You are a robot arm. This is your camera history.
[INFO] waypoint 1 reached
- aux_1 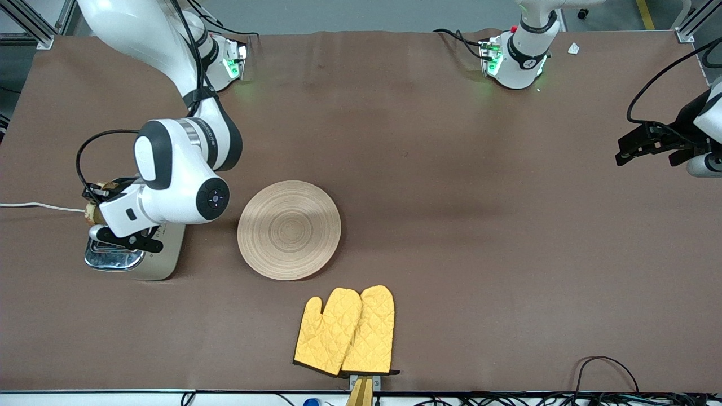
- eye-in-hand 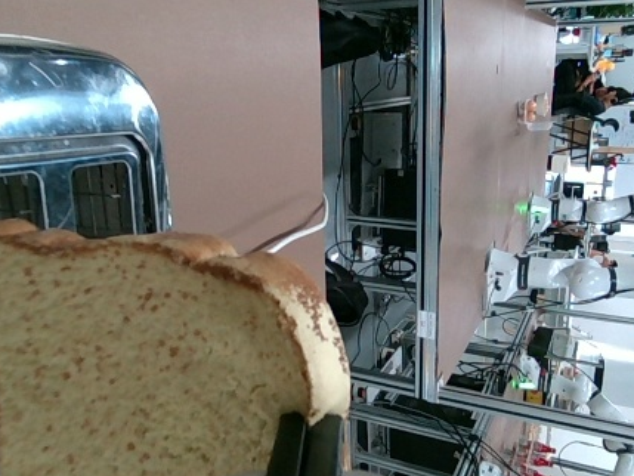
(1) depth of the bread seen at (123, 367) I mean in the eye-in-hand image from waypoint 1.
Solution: 17.6 centimeters
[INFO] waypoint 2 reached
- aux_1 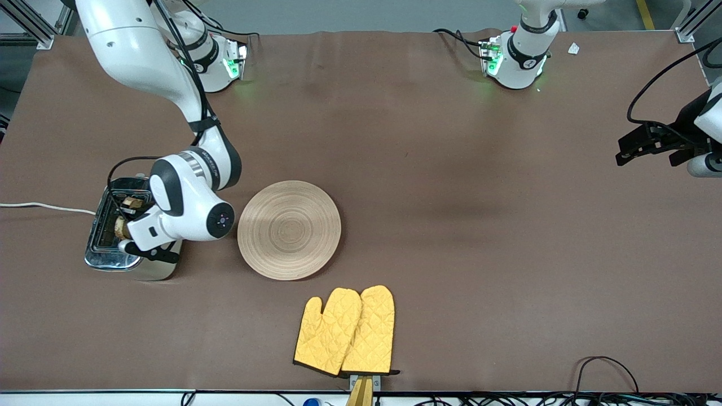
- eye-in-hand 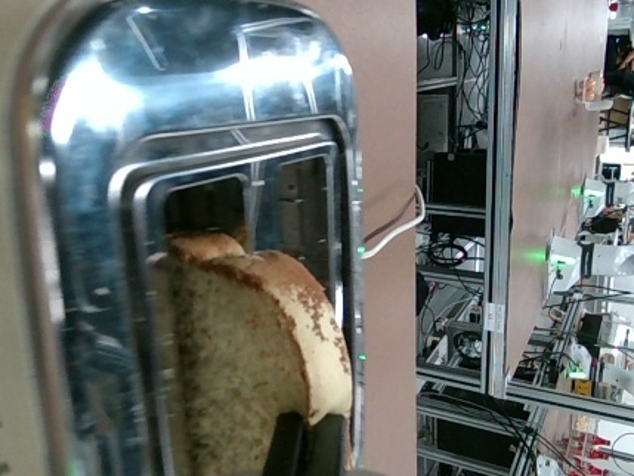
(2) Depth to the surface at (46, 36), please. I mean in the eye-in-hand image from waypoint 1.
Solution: 45.1 centimeters
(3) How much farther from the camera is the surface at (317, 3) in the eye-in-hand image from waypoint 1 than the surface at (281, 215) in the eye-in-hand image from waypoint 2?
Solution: 59.2 centimeters
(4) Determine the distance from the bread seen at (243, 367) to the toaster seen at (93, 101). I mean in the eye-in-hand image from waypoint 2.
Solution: 7.6 centimeters
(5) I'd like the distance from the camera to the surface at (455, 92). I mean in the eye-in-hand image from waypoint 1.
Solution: 146.7 centimeters
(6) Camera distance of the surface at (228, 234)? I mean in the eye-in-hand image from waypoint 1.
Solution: 67.8 centimeters
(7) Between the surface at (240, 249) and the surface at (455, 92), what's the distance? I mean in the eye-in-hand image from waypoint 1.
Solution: 97.3 centimeters
